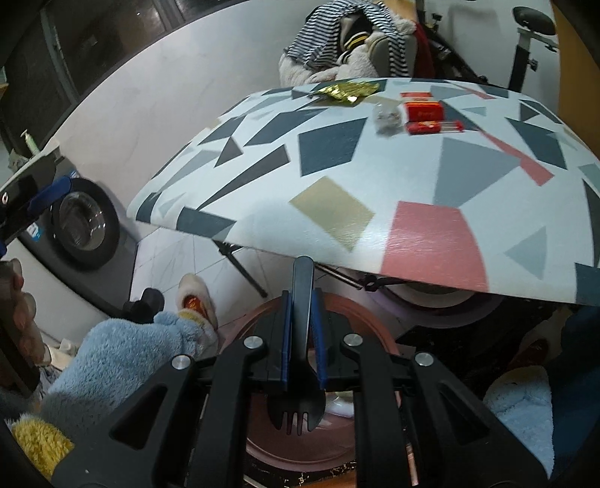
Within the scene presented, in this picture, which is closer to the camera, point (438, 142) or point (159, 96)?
point (438, 142)

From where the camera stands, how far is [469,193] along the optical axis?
0.547ft

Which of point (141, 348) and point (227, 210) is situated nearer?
point (227, 210)

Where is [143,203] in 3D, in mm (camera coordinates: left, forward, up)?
(325, 394, 77)

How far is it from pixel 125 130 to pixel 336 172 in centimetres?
128.0

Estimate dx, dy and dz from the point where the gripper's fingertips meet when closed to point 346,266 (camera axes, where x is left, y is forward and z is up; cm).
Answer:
(-3.5, 4.8, 1.7)

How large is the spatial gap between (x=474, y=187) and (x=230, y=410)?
23.9 cm

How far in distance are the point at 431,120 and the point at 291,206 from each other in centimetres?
24.3

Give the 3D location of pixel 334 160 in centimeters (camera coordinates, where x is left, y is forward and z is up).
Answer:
(-4.0, 25.8, 9.5)

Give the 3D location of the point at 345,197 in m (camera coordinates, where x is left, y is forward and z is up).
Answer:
(-0.042, 0.212, 0.041)

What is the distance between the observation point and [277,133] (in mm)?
367

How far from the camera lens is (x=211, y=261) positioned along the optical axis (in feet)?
3.165

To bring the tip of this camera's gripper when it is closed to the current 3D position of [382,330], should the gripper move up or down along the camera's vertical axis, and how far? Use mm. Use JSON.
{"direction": "down", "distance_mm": 78}

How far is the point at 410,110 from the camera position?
26.2cm

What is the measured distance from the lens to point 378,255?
168 millimetres

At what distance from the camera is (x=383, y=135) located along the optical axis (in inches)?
10.55

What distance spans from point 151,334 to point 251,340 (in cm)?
41.1

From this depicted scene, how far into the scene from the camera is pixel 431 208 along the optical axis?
17.1 centimetres

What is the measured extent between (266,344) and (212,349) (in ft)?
2.155

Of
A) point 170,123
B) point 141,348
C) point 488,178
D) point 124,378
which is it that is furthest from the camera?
point 170,123

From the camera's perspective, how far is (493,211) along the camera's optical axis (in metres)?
0.146

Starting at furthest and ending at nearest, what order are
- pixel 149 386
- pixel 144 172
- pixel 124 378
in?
pixel 144 172, pixel 124 378, pixel 149 386

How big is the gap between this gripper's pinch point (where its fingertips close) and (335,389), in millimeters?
64

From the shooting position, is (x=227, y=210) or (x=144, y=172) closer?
(x=227, y=210)

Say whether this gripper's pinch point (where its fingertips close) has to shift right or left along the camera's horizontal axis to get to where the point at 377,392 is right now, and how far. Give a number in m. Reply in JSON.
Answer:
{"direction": "right", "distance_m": 0.021}

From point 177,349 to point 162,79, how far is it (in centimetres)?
120.6

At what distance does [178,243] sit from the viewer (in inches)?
44.66
